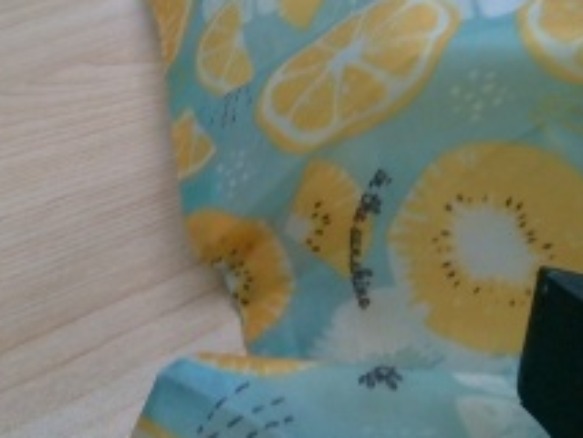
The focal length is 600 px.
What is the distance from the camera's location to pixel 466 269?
0.140 metres

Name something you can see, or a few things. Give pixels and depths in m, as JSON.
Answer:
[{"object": "cloth", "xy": [458, 206], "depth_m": 0.141}]

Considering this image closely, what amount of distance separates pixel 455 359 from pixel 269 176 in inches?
2.50

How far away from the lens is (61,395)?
0.483 feet

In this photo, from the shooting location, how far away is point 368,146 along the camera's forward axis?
0.147 metres

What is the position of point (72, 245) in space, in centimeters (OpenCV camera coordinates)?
(-6.8, 0.8, 17.6)

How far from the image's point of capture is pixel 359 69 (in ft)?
0.489

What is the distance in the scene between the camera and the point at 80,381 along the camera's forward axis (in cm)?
15.0

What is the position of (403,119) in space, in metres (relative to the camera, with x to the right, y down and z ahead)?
(0.025, -0.022, 0.143)

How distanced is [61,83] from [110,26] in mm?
37

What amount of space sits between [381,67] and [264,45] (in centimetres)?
4.1

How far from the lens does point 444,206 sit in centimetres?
14.2

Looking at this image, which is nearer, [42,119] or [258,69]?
[258,69]

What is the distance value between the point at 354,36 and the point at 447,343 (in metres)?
0.077

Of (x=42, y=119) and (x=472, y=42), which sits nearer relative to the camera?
(x=472, y=42)

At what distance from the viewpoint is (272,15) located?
174 millimetres

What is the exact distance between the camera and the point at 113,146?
0.661 ft

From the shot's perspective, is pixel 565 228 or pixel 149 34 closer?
pixel 565 228
